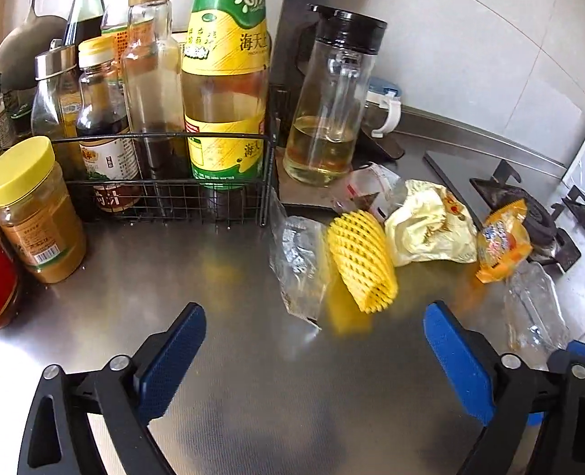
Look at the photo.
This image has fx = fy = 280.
depth to the spot at 187,384 (millimetres): 158
the spot at 104,251–the spot at 286,47 distance (millimetres): 396
depth to the spot at 104,251 (millimetres): 215
the spot at 343,352 z distance from camera (millimetres): 190
Distance (the spot at 548,323, the spot at 343,352) (millimetres): 250
est. distance the spot at 414,408 to the spot at 187,384 (millimetres): 160
farther from camera (the spot at 414,408 vs the spot at 286,47): spot at 286,47
the spot at 362,293 depth (millimetres): 193
